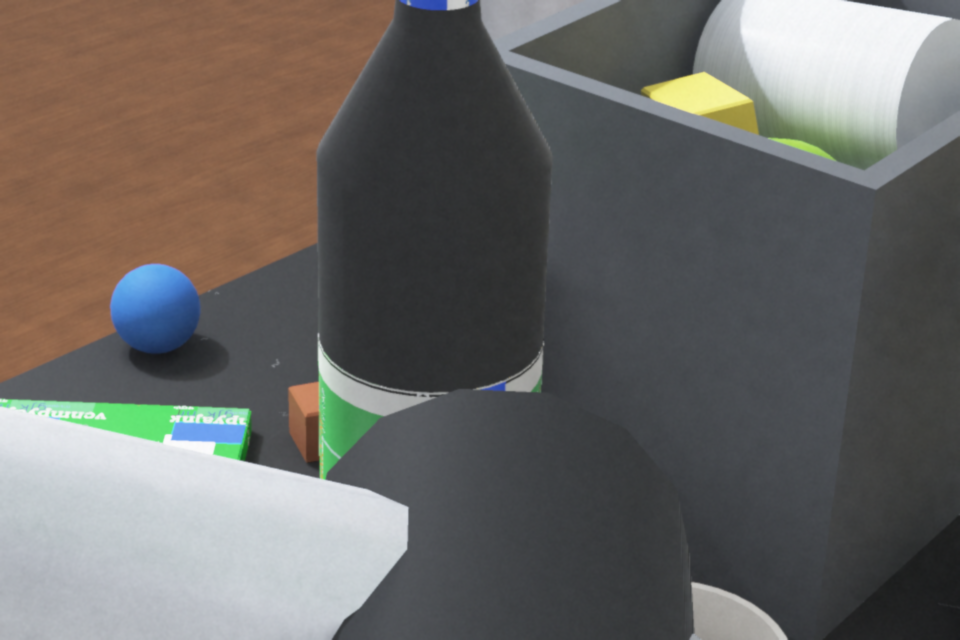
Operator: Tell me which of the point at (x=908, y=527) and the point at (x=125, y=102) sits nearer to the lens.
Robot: the point at (x=908, y=527)
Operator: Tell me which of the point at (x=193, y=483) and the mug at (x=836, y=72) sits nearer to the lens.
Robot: the point at (x=193, y=483)
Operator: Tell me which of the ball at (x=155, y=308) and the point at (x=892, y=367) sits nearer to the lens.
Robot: the point at (x=892, y=367)
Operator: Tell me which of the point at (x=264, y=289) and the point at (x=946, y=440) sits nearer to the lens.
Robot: the point at (x=946, y=440)
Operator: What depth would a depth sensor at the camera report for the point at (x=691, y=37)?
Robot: roughly 1.010 metres
